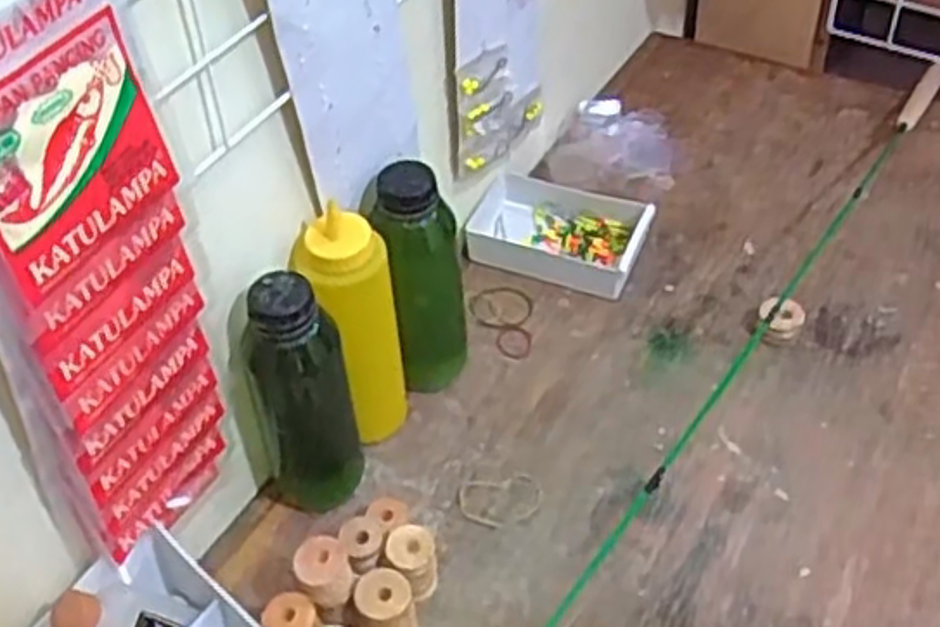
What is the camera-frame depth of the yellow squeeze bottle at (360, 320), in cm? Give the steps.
Opposite edges: (318, 215), (403, 424)
Real size parallel to the image plane ≈ 15.6 cm
Size in the image = sqrt((403 - 318)^2 + (424 - 215)^2) = 226 px
Focal length ≈ 1070 px
Distance = focal length * real size / size in the image = 1070 * 15.6 / 226 = 73.9 cm
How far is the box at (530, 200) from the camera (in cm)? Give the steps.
Opposite edges: (474, 208), (639, 255)
Real size parallel to the image plane ≈ 14.5 cm
Size in the image = sqrt((639 - 474)^2 + (255 - 208)^2) = 172 px
Distance = focal length * real size / size in the image = 1070 * 14.5 / 172 = 90.2 cm
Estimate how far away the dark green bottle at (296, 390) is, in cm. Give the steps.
Opposite edges: (275, 270), (326, 512)
Real size parallel to the image plane ≈ 16.2 cm
Size in the image = sqrt((326 - 275)^2 + (512 - 270)^2) = 247 px
Distance = focal length * real size / size in the image = 1070 * 16.2 / 247 = 70.2 cm
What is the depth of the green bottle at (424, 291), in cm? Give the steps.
Opposite edges: (398, 160), (450, 384)
Real size parallel to the image plane ≈ 16.6 cm
Size in the image = sqrt((450 - 398)^2 + (384 - 160)^2) = 230 px
Distance = focal length * real size / size in the image = 1070 * 16.6 / 230 = 77.2 cm
